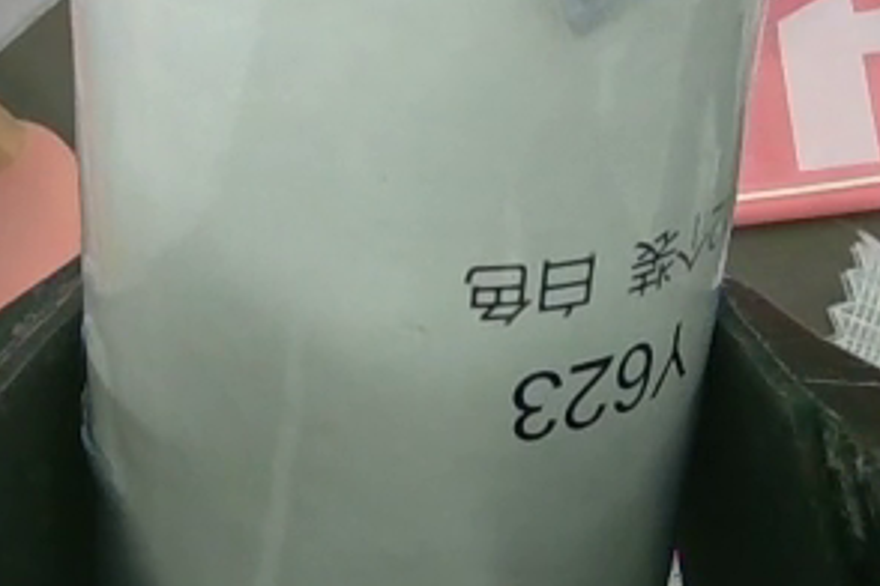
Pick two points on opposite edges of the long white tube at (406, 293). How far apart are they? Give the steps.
True size: about 5.5 cm
Edges: (85, 293), (716, 293)
Size in pixels = 716 - 85 = 631 px
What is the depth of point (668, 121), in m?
0.086
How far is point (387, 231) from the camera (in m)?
0.082
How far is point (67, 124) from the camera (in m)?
0.603
